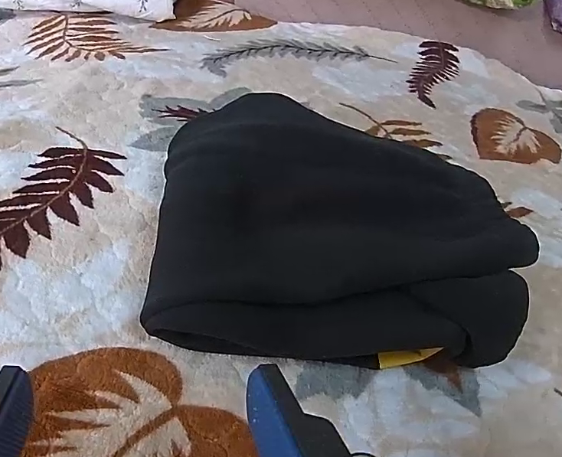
Depth to the spot at 343,327, please.
Answer:
211 millimetres from the camera.
Need depth of the spot at 6,416 from the camera.
Answer:
Somewhere near 80 millimetres.
Compare the depth of the spot at 142,60 and the spot at 441,34; which is closer to the camera?
Answer:
The spot at 142,60, it seems.
Estimate the camera's range to the spot at 409,19.
Answer:
Looks like 623 millimetres.
Estimate the true distance between the spot at 6,416 and the spot at 441,34.
Answer:
Straight line: 708 millimetres.
How much distance lies between the spot at 343,327 and the spot at 142,60, point to point?
Answer:
They're about 360 millimetres apart.
How far into the scene is the spot at 63,445, counting from the camera?
Answer:
The spot at 63,445 sits about 164 millimetres away.
Not the pixel distance, the real one: how far is the spot at 219,442 from the spot at 63,445?
Answer:
They're about 66 millimetres apart.
